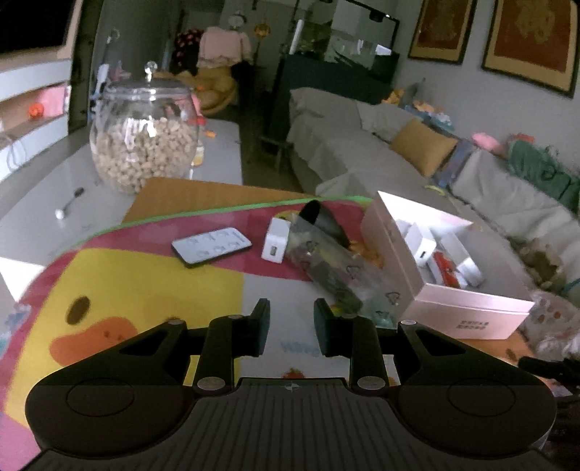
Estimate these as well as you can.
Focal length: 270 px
How far off is the spot @ column 301, row 347 from the point at column 102, row 62? (Unit: cm) Reply in plain English. 358.2 centimeters
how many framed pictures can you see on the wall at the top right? there are two framed pictures up there.
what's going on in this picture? a black gripper is over a colorful table with a few small items and an open box on it, with a big jar and a couch covered in stuff in the background.
Say how much deeper the point at column 414, row 120 sits than the spot @ column 301, row 347. (Unit: cm) Reply in plain English. It's 116.5 centimeters deeper.
Camera distance of the point at column 102, row 62? (Unit: cm) Reply in plain English. Its depth is about 206.0 centimeters.
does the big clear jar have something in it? yeah, it's full of small pale pieces.
